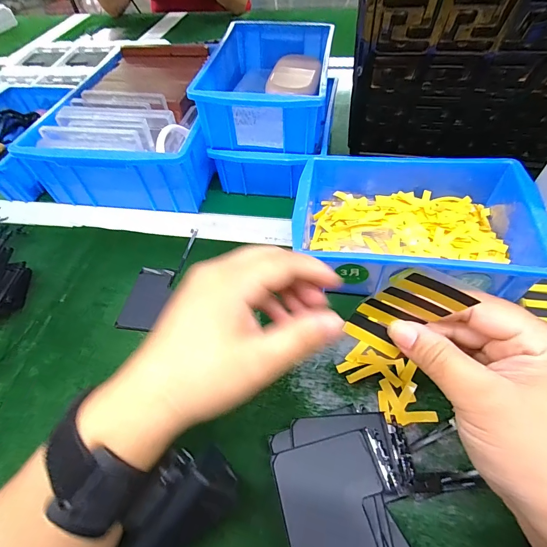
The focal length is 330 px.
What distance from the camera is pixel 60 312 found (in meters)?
0.319

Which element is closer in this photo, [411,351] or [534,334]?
[534,334]

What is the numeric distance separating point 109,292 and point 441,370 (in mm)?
305

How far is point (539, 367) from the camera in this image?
142 millimetres

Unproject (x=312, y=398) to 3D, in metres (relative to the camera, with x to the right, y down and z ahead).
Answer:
(0.030, 0.097, 0.256)

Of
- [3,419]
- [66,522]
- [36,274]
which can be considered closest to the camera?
[66,522]

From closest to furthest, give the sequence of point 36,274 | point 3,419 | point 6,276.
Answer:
1. point 3,419
2. point 6,276
3. point 36,274

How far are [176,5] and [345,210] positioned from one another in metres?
1.011

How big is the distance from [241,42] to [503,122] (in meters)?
0.329

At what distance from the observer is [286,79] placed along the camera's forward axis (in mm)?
387

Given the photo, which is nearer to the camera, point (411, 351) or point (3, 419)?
point (411, 351)

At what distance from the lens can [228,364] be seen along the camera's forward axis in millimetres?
154

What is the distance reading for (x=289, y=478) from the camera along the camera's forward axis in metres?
0.201

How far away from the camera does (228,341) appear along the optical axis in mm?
156

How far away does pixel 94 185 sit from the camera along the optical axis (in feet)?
1.258

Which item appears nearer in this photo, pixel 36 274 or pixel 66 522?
pixel 66 522

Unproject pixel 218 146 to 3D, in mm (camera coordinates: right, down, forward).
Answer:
(-60, -138, 358)

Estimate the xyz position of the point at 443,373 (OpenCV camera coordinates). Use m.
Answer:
(0.081, 0.048, 0.158)

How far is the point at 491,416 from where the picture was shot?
141 millimetres

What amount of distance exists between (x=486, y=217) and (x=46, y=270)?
45.8 cm

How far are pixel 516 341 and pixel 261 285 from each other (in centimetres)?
12.0

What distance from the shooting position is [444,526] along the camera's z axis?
0.205 m

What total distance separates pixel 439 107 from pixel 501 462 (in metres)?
0.322
